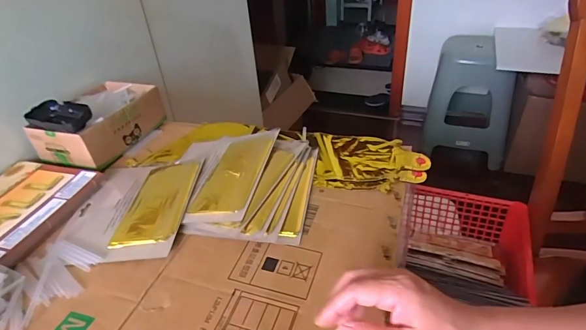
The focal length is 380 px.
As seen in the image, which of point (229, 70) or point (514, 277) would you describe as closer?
point (514, 277)

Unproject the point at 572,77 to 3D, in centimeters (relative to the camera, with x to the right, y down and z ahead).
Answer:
(56.0, -17.5, 75.9)

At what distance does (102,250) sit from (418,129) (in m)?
2.202

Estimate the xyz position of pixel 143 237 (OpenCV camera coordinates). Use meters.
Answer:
(-0.182, 0.088, 0.463)

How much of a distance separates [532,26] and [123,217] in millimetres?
2538

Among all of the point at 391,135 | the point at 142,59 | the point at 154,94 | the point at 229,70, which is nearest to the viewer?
the point at 154,94

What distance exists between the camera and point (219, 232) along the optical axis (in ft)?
1.493

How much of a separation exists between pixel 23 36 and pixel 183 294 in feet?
2.274

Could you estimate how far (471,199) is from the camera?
2.938 ft

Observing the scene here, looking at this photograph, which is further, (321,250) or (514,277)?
(514,277)

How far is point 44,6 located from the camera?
2.473 ft

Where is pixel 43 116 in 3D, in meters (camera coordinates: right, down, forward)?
(-0.406, -0.079, 0.616)

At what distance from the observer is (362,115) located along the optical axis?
97.48 inches

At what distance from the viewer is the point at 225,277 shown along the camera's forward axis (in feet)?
1.371

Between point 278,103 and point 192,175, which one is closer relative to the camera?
point 192,175

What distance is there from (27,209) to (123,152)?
170 millimetres

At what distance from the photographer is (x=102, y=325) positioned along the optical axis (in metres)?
0.379

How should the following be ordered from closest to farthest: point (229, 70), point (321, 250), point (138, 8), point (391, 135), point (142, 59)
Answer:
point (321, 250) < point (138, 8) < point (142, 59) < point (229, 70) < point (391, 135)

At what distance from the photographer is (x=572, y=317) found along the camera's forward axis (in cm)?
31.3

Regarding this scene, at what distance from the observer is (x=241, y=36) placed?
1.423 m

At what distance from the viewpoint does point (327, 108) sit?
242.8 cm

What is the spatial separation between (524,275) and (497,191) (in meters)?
1.236

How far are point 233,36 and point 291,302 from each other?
122.8cm
